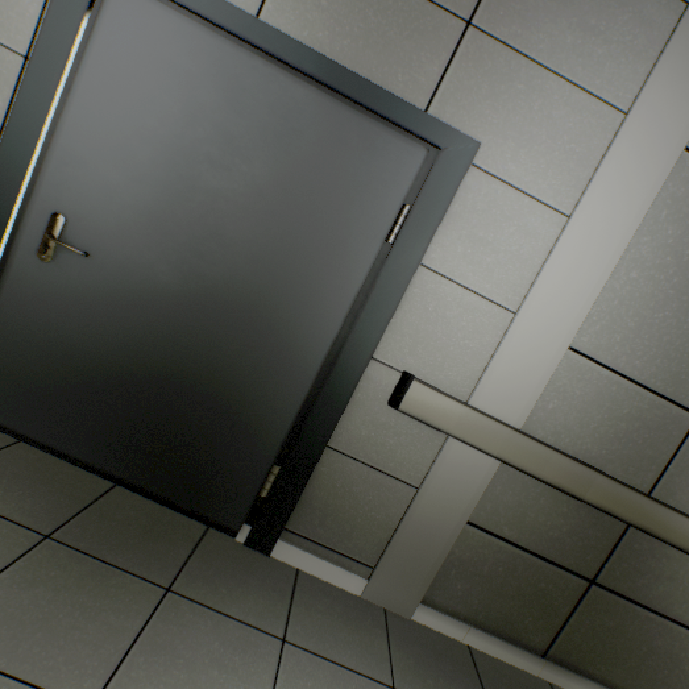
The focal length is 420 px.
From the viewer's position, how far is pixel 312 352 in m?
2.00

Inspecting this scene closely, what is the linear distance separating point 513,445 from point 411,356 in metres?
0.65

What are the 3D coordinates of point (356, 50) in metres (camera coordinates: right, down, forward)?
(0.05, -1.25, 1.91)

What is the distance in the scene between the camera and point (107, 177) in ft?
6.40

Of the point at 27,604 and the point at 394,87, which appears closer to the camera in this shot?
the point at 27,604

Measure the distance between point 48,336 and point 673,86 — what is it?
3.01m

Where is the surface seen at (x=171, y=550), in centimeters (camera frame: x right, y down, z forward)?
(-76, 91, 182)

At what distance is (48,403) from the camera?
6.70 ft

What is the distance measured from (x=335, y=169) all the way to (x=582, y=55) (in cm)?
117

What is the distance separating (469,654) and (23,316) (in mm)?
2743

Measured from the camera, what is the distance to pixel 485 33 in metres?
1.89

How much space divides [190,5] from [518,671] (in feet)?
11.5

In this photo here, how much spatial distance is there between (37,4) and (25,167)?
0.67 metres

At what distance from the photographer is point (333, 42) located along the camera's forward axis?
1.91 m

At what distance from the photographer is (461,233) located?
77.2 inches

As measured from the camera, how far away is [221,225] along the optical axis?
1960 millimetres

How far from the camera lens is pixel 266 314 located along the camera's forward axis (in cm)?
199

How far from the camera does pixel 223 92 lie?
1915 millimetres

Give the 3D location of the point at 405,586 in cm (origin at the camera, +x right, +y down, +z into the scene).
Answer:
(31, 126, 208)

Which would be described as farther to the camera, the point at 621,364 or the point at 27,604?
the point at 621,364
